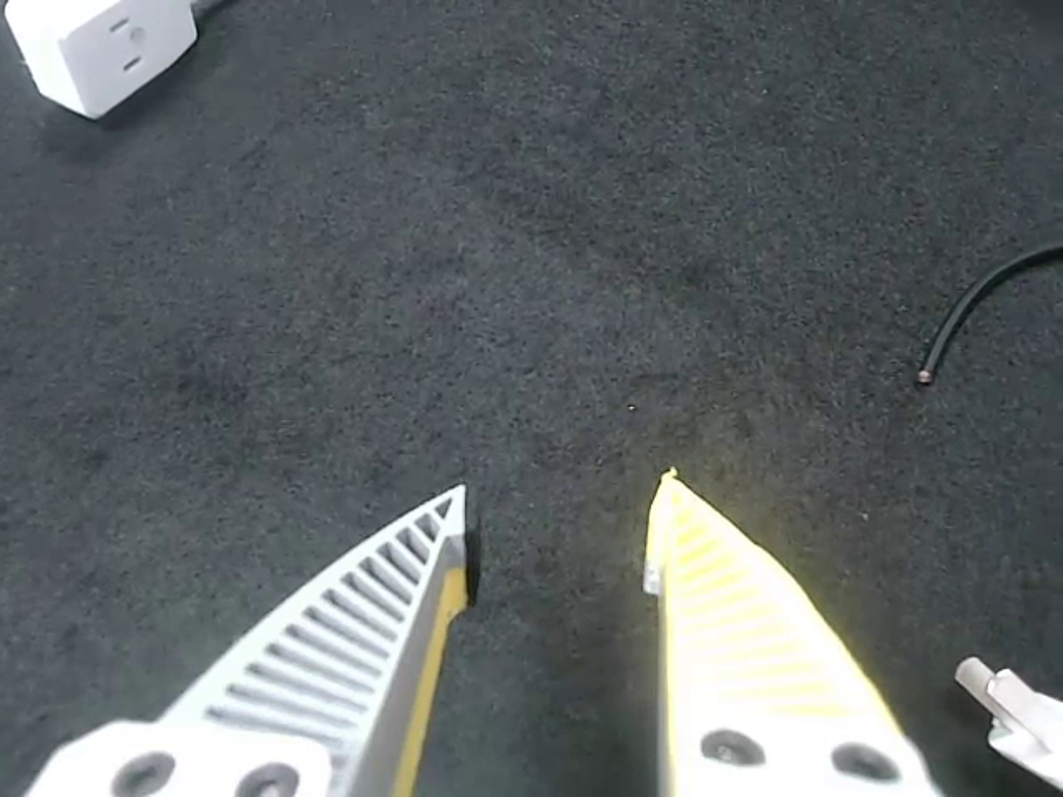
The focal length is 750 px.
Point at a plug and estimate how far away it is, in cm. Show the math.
Pixel: (1014, 706)
Opposite edges: (996, 750), (1032, 690)
Size in pixels = sqrt((1032 - 996)^2 + (750 - 690)^2) = 70 px
Actual size: about 1.4 cm
Distance = focal length * actual size / size in pixels = 750 * 1.4 / 70 = 15.0 cm
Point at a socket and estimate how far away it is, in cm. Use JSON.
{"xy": [100, 50], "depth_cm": 19.9}
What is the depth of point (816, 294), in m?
0.203
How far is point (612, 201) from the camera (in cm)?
21.6
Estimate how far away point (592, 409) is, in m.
0.184
